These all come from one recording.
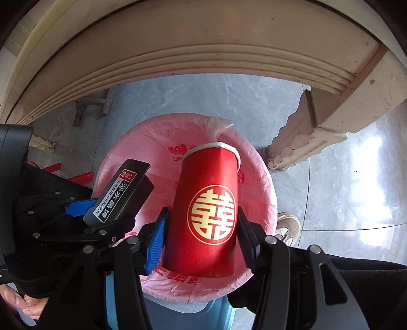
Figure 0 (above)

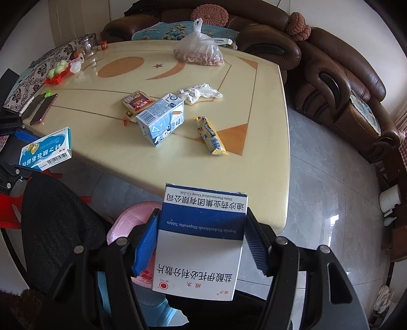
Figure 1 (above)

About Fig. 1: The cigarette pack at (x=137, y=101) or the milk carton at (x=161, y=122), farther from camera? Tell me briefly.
the cigarette pack
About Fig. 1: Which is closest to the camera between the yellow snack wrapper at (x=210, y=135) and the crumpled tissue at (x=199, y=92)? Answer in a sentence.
That's the yellow snack wrapper.
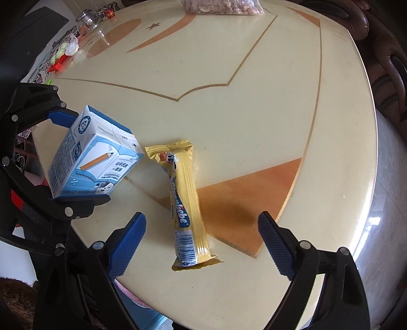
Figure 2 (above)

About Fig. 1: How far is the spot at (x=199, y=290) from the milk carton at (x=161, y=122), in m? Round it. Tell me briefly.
~0.24 metres
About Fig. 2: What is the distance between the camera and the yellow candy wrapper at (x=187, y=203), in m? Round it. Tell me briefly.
Approximately 0.11 metres.
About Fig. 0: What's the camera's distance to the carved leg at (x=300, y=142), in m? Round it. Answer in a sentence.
The carved leg at (x=300, y=142) sits about 0.21 metres away.
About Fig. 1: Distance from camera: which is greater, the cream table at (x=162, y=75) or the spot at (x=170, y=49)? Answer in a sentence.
The spot at (x=170, y=49) is the more distant one.
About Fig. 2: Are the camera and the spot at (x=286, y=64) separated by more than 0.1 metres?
yes
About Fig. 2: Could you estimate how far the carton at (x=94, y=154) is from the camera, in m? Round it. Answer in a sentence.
The depth is 0.09 metres.
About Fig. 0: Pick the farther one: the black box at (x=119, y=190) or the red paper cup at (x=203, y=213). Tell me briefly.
Farther: the black box
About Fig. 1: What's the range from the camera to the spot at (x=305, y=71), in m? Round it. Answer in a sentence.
The camera is 0.83 metres from the spot at (x=305, y=71).
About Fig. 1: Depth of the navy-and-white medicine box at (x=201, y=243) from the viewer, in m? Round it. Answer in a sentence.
Its depth is about 0.10 metres.
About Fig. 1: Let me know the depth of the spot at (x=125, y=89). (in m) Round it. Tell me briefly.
0.38 metres or so.
